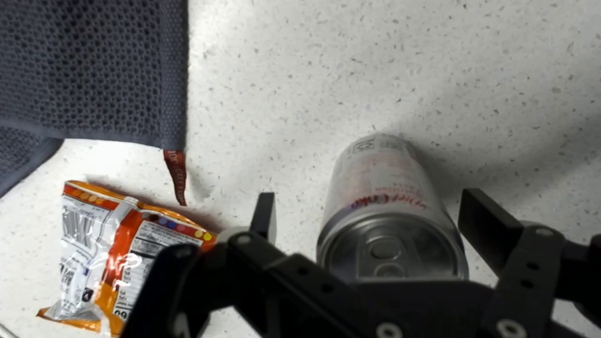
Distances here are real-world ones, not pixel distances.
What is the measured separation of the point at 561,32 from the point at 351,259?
160mm

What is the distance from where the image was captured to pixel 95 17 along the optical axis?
204 mm

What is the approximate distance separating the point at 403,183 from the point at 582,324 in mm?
195

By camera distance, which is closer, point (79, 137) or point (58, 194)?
point (79, 137)

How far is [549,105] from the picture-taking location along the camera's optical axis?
0.187 meters

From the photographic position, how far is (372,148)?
0.589 feet

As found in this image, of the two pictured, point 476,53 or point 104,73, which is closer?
point 476,53

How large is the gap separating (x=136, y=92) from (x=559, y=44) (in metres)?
0.242

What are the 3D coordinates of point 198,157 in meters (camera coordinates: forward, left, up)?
(0.230, 0.070, 0.008)

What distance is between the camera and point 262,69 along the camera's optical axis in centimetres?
20.4

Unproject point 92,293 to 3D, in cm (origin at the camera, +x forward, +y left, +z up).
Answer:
(22.4, 13.7, -8.0)

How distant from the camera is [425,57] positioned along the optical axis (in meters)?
0.188

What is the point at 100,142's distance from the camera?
23.8 cm

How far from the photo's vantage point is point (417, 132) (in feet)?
0.663

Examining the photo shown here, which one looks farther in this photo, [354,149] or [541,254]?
[354,149]

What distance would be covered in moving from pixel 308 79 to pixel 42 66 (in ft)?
0.538

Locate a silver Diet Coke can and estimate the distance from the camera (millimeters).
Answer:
(389,207), 121 millimeters

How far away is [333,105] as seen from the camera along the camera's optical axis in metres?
0.204
